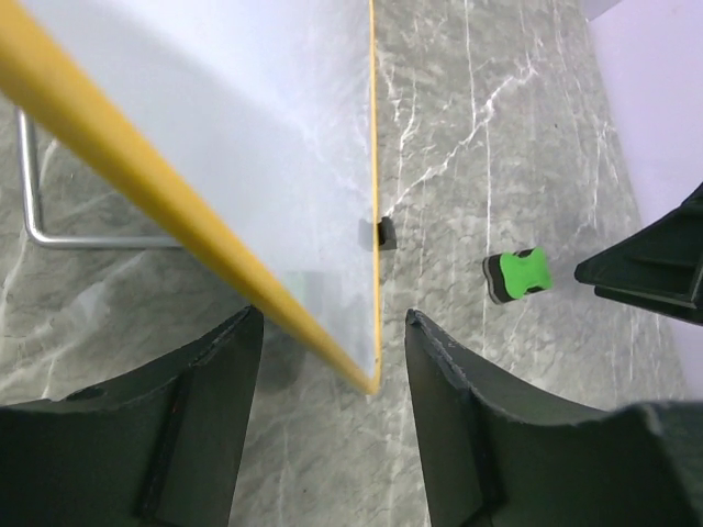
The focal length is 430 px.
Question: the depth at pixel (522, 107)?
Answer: 46.0 cm.

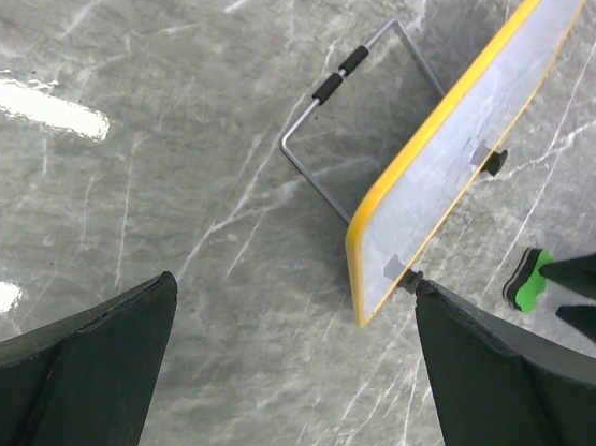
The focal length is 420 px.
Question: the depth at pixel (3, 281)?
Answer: 24.5 cm.

